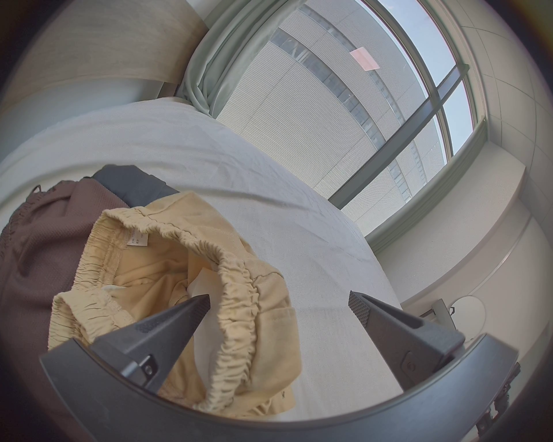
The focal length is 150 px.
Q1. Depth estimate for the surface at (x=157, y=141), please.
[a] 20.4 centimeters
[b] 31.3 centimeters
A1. [b] 31.3 centimeters

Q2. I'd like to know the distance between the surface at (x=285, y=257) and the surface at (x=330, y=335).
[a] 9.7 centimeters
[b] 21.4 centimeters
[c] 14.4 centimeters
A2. [b] 21.4 centimeters

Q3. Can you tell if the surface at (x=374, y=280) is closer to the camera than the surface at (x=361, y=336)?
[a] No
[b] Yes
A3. [a] No

